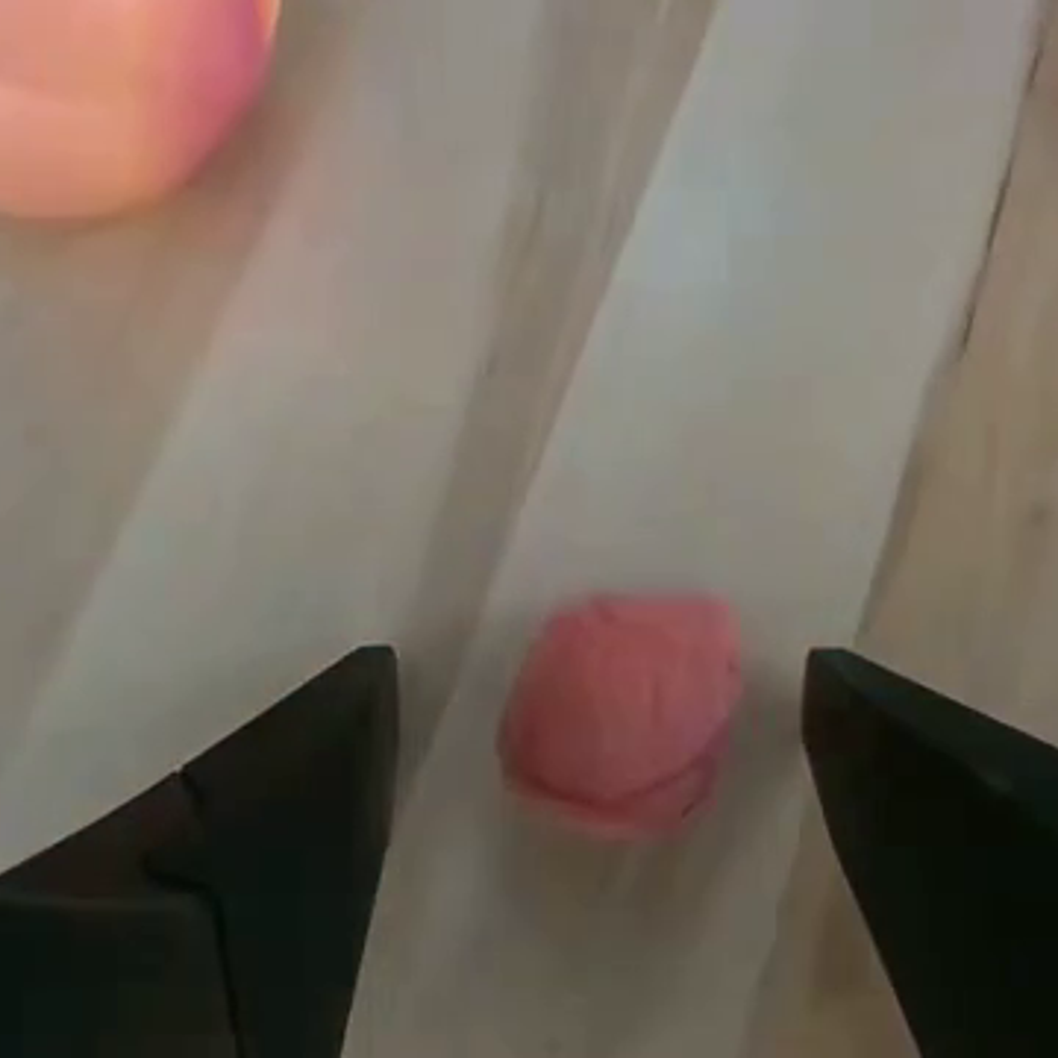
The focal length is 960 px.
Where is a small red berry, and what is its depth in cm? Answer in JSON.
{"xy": [621, 706], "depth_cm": 10.1}
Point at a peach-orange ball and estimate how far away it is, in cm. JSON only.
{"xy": [45, 98], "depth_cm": 10.4}
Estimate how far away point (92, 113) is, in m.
0.11
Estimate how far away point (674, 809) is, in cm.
10.5
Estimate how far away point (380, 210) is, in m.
0.13
